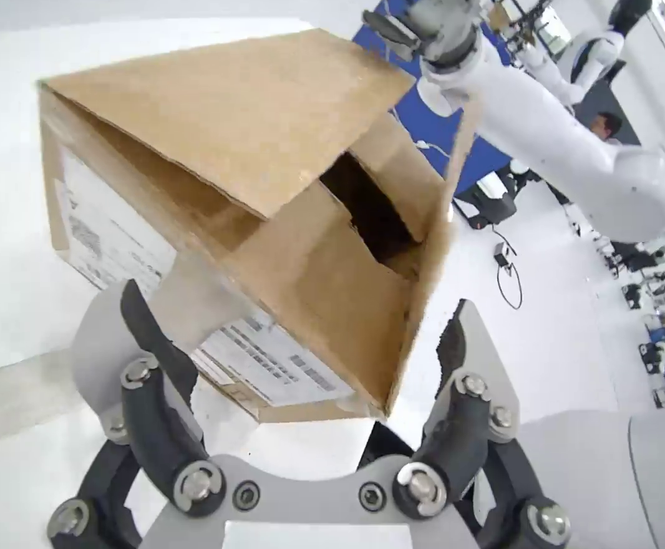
pixel 482,279 distance from the cardboard box at 307,277	260.7 cm.
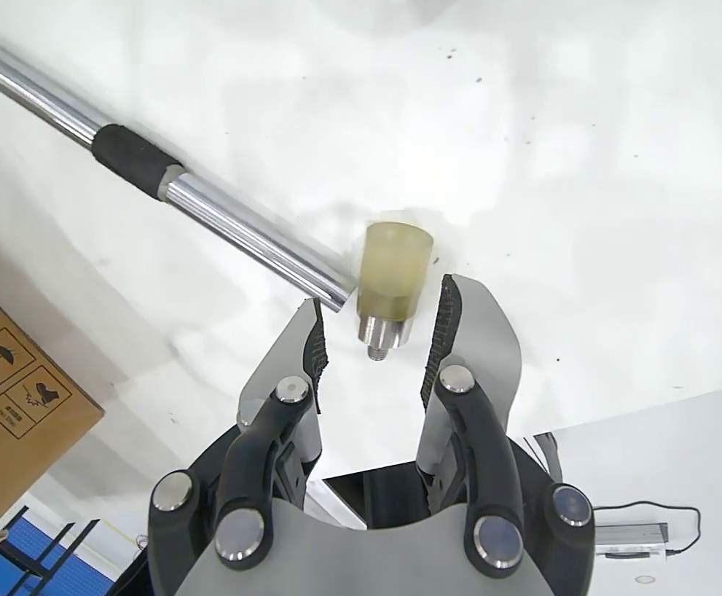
the short stud at 390,280 distance from pixel 389,221	2.7 cm.
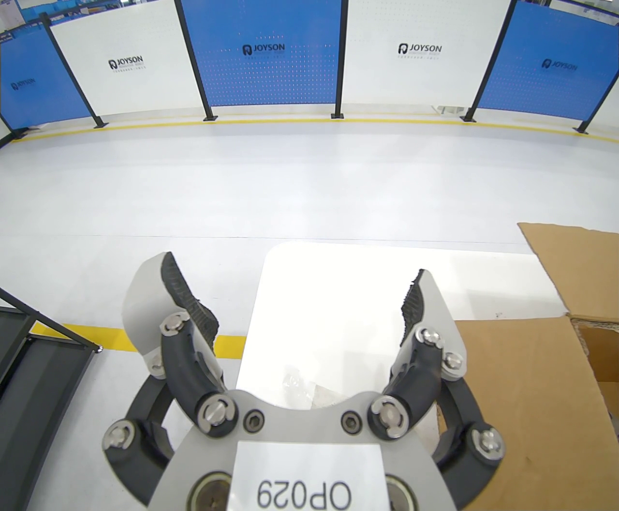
pixel 492,48 distance from pixel 111,100	397.2 cm.
